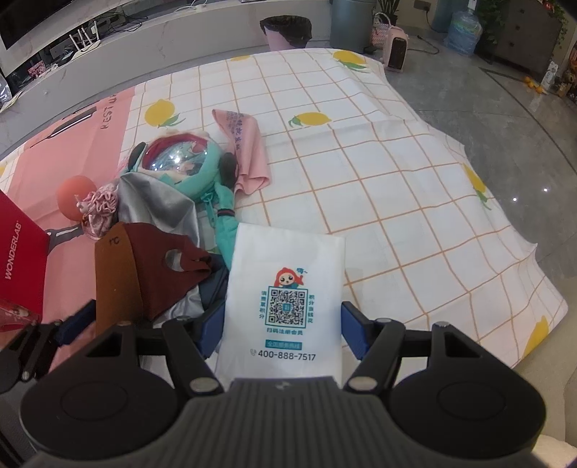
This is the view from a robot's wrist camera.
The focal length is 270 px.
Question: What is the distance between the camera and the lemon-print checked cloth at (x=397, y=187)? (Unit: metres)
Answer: 0.259

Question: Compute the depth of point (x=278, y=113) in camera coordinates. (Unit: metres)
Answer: 0.320

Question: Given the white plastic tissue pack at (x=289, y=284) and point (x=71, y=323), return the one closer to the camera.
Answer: white plastic tissue pack at (x=289, y=284)

